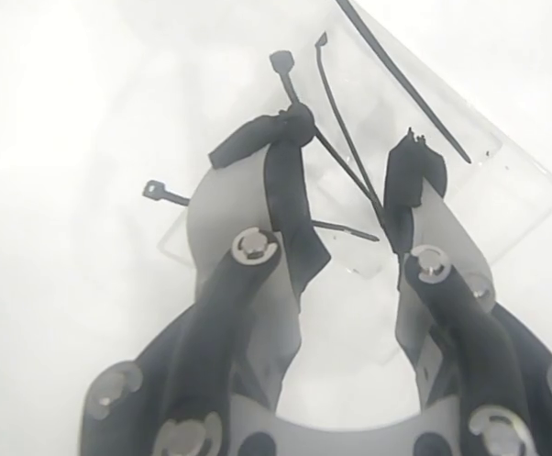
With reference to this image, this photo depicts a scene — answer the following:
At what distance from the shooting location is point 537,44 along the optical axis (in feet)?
0.413

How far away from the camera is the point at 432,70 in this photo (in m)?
0.136

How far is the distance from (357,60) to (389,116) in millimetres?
25

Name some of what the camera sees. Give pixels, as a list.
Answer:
- clear sheet [513, 178]

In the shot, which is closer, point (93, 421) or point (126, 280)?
point (93, 421)

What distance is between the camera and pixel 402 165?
0.388 feet

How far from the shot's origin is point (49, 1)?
0.461 feet

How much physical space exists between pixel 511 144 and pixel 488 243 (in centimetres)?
4.9

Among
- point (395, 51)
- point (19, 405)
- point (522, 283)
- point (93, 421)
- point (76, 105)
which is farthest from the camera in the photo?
point (19, 405)

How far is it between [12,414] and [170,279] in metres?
0.121

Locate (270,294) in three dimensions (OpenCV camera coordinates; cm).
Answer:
(0.0, 1.3, 9.0)

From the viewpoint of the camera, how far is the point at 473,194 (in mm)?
162

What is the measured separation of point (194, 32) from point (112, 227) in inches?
3.52

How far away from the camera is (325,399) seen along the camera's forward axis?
0.784 ft

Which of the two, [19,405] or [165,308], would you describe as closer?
[165,308]

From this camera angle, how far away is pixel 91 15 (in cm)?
14.1

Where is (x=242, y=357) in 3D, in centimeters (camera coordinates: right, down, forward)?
(-0.5, 2.2, 8.1)

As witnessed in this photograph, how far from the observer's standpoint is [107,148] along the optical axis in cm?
16.8
